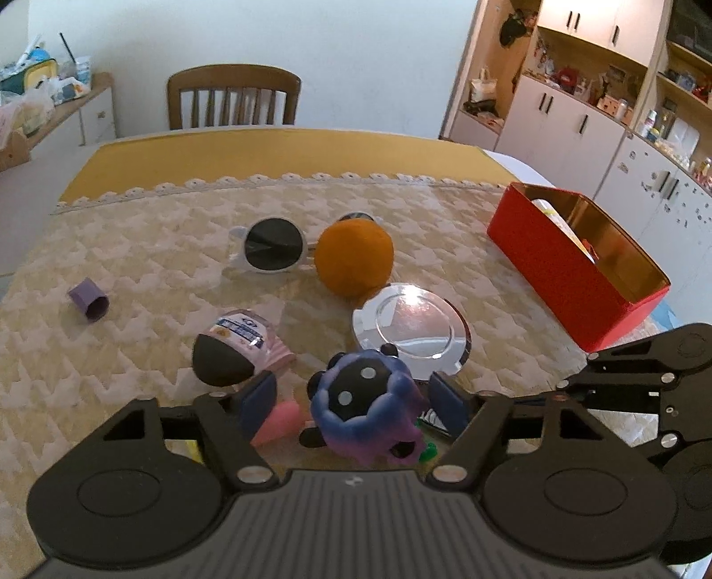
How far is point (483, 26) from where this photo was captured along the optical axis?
2042 millimetres

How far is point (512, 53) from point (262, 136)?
9.935 feet

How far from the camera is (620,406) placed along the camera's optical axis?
115 millimetres

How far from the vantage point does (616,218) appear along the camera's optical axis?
4.973ft

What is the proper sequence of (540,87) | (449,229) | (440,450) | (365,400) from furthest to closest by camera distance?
(540,87), (449,229), (440,450), (365,400)

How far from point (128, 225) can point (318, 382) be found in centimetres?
23.7

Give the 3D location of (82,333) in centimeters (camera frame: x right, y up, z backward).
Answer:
(-18.1, -2.4, -16.8)

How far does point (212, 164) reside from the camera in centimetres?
34.5

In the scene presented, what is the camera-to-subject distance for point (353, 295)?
218 millimetres

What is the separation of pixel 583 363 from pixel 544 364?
5.0 cm

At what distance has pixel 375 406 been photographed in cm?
13.2

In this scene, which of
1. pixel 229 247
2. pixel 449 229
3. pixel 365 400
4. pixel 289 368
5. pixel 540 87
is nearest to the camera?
pixel 365 400

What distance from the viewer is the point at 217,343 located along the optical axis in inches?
6.31

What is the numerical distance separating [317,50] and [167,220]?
3.223 ft

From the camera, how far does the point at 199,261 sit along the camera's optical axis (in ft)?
0.767

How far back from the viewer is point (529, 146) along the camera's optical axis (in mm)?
2034

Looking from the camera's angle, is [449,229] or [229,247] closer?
[229,247]

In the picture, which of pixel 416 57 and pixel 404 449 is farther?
pixel 416 57

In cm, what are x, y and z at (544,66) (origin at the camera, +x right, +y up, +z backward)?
(150.5, 181.4, -182.0)

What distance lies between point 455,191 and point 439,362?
289 mm

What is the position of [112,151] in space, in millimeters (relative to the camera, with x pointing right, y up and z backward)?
(-343, 208, -349)

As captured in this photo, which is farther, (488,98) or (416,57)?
(488,98)

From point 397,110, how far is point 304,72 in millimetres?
401
